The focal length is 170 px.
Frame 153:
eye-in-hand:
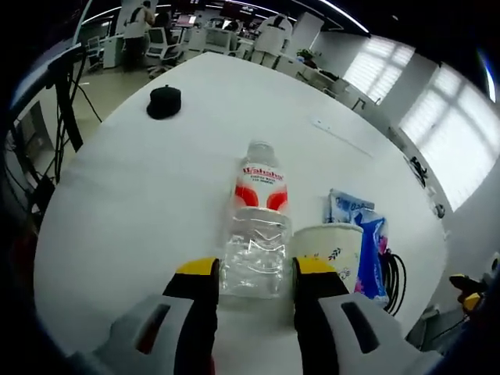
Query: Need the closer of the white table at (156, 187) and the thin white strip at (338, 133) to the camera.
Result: white table
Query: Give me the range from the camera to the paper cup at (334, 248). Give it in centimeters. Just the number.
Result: 11.6
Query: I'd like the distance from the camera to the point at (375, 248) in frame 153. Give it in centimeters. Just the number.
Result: 16.6
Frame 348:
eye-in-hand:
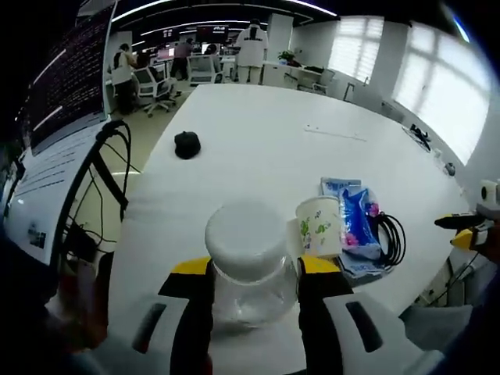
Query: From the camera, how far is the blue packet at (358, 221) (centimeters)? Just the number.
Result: 24.4
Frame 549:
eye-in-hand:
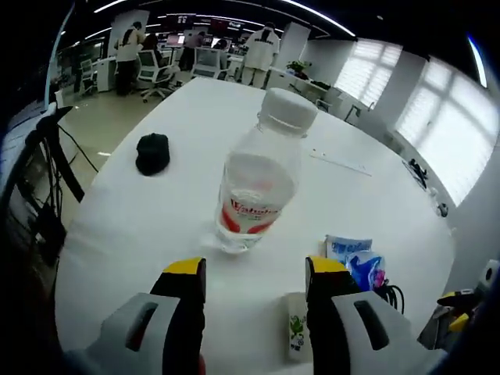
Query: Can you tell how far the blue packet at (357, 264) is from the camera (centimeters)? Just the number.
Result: 19.4
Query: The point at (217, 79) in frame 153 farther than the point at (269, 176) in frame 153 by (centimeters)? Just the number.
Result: 25.6
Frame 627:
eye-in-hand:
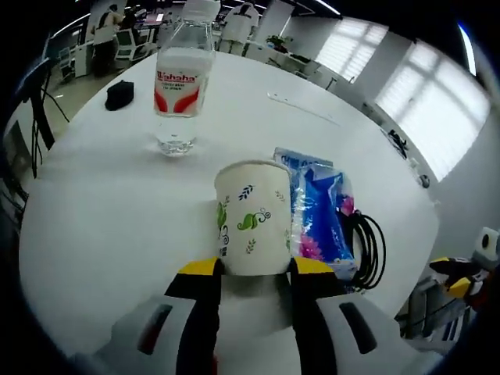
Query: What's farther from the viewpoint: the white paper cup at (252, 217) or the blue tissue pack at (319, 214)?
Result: blue tissue pack
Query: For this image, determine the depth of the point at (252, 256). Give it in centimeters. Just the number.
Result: 9.6
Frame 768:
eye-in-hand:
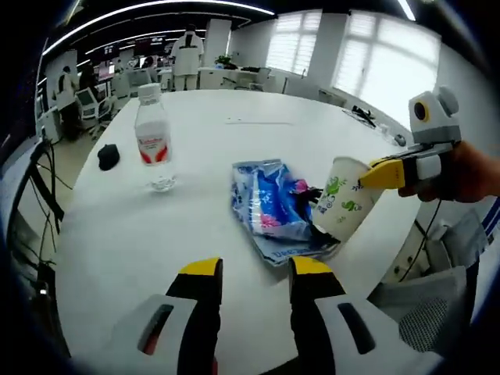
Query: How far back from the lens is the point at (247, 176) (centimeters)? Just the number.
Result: 30.1
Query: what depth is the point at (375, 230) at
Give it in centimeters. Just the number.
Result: 27.9
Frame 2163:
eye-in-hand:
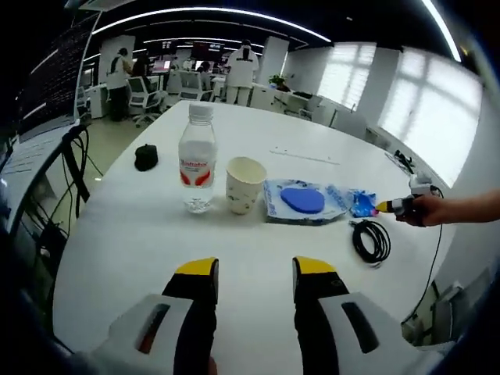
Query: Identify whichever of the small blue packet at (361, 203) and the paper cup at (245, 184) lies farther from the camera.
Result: small blue packet
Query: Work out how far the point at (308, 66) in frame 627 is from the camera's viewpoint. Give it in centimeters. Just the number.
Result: 254.6
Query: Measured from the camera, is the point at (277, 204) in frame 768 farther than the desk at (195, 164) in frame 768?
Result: No
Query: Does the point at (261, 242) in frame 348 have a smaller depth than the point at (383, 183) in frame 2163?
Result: Yes
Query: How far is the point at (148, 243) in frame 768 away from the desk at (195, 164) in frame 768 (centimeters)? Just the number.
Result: 19.3
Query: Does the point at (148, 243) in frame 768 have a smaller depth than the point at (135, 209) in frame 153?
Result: No
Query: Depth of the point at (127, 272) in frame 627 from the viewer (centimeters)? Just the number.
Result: 9.7
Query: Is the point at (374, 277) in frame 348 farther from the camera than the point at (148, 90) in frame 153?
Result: No
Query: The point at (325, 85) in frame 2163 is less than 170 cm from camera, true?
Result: No
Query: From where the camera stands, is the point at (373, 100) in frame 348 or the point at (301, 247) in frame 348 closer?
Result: point at (301, 247) in frame 348
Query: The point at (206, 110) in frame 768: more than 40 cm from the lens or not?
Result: Yes
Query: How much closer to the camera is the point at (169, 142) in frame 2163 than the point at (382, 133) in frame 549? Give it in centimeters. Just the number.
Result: 100.3
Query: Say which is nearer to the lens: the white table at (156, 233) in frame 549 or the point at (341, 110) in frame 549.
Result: white table at (156, 233) in frame 549
